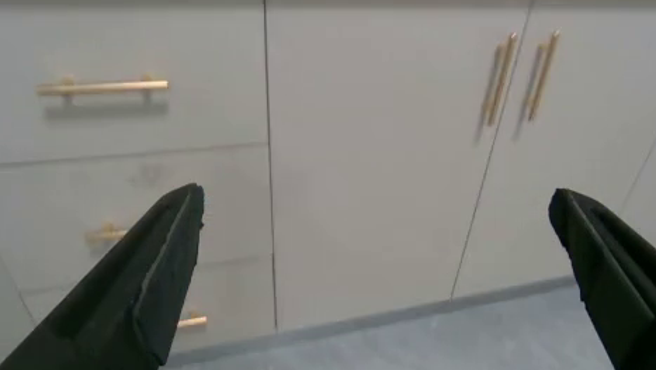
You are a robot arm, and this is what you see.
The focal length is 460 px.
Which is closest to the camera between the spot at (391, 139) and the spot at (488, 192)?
The spot at (391, 139).

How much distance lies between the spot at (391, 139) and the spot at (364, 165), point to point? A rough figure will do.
Around 60 millimeters.

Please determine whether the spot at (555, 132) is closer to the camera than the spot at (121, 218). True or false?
False.

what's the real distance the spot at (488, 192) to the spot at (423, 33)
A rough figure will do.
Around 370 millimeters.

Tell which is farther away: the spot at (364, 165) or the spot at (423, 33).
The spot at (364, 165).

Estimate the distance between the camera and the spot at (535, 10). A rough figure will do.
Around 689 millimeters.

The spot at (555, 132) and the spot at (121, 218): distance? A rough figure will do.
Around 768 millimeters.

